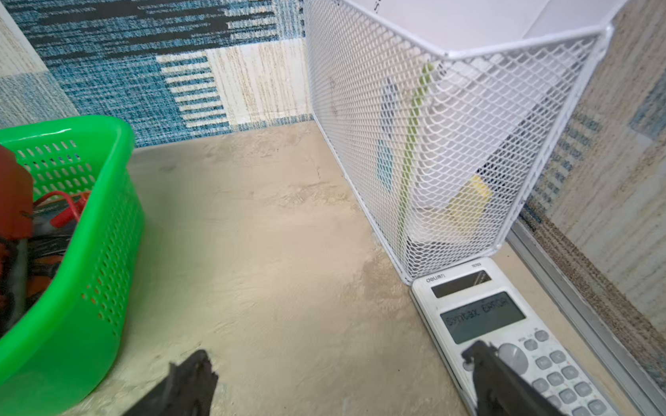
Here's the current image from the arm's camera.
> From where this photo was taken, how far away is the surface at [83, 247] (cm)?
Around 16 cm.
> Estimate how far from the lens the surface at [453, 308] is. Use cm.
The surface at [453, 308] sits about 20 cm away.
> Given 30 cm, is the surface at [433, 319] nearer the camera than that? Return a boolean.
True
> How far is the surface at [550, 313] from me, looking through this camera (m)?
About 0.20 m.
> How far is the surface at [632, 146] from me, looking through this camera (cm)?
Approximately 20 cm.
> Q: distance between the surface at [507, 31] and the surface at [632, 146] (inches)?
Estimated: 7 in.
